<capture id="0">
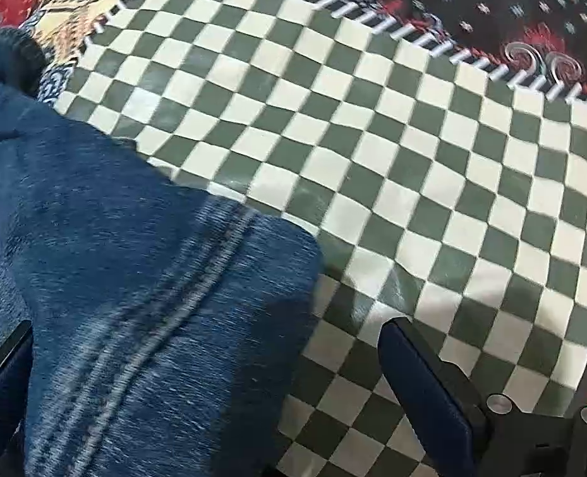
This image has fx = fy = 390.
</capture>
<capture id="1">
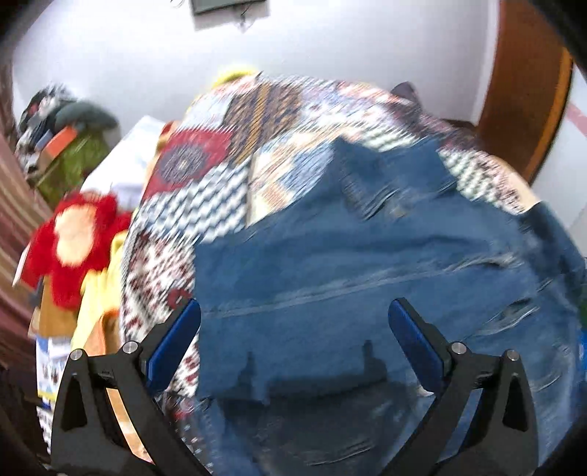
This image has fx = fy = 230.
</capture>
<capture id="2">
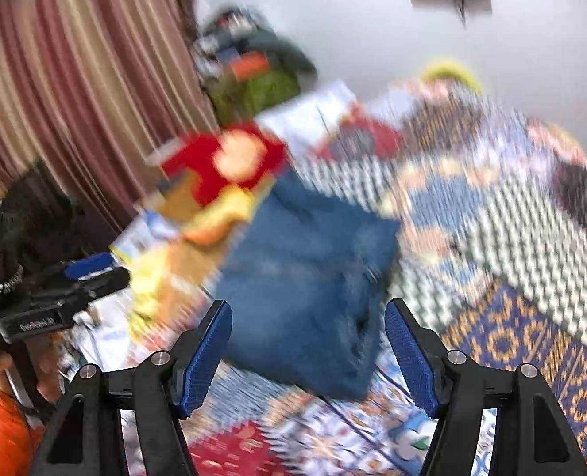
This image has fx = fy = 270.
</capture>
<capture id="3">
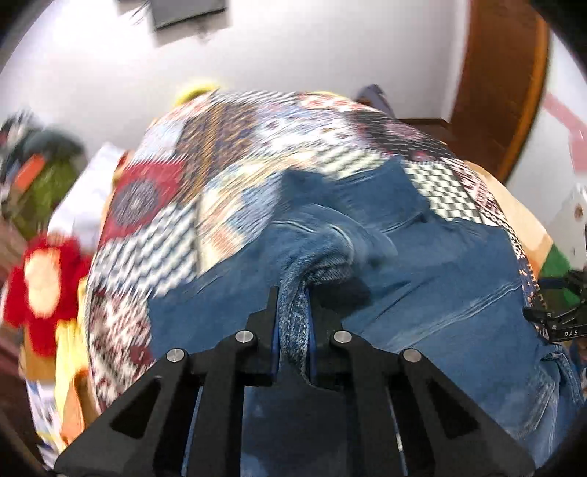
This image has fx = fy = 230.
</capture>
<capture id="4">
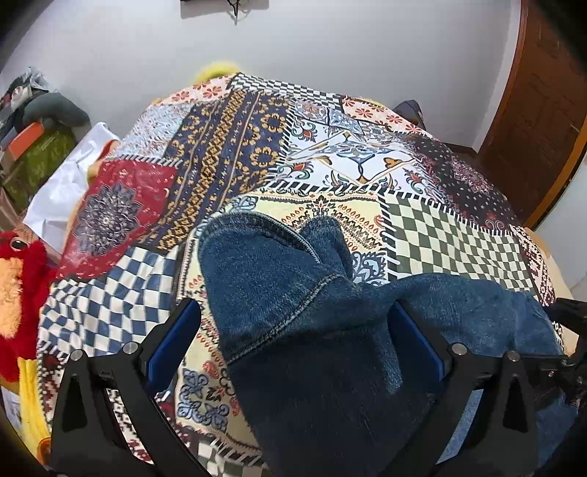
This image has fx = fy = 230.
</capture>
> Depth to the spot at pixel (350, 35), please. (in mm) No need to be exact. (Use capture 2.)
1231
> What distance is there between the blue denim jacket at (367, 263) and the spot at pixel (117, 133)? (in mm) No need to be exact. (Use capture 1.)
1720
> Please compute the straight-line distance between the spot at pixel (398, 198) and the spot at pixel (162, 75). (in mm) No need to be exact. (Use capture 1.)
1454
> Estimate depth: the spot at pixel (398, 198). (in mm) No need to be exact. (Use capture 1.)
264
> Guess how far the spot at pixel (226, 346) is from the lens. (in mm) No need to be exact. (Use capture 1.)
225
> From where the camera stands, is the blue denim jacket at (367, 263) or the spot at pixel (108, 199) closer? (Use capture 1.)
blue denim jacket at (367, 263)
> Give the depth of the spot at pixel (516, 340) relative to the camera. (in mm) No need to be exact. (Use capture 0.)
119
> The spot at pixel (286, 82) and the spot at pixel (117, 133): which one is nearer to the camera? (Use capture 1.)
spot at pixel (286, 82)
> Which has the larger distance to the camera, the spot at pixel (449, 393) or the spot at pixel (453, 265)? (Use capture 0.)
spot at pixel (453, 265)
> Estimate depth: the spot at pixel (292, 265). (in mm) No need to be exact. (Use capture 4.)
105
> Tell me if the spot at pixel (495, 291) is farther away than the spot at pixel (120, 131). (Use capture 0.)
No
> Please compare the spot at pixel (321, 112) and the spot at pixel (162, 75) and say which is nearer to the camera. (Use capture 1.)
spot at pixel (321, 112)
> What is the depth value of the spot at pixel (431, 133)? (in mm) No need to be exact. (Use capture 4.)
1416
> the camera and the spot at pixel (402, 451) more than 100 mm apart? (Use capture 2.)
Yes
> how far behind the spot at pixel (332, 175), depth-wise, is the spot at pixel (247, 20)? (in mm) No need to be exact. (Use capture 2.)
774
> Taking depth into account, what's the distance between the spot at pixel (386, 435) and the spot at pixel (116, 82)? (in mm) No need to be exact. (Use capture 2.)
1885
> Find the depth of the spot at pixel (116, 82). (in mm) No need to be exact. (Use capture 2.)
1179
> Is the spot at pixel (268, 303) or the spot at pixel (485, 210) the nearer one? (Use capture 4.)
spot at pixel (268, 303)
